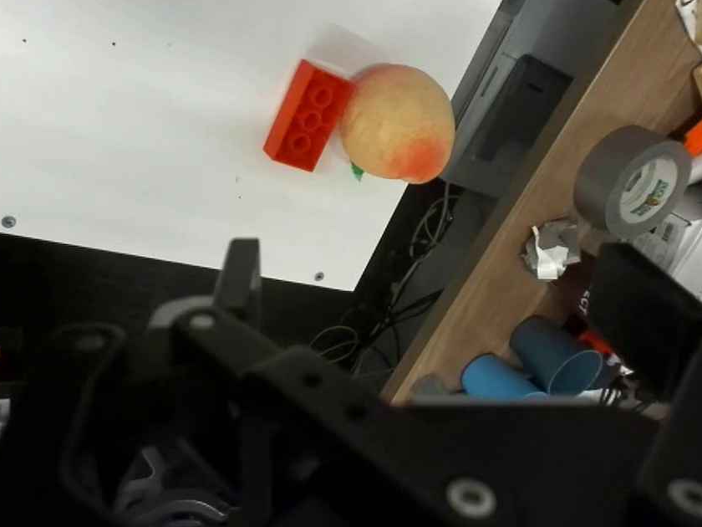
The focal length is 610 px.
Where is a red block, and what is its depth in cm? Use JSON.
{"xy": [318, 93], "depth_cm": 38.8}
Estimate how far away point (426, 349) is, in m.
0.73
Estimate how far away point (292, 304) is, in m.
1.58
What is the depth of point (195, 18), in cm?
35.1
